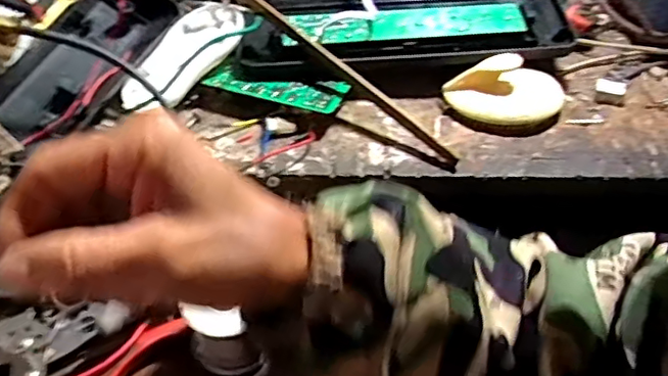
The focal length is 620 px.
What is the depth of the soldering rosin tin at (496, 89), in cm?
48.8
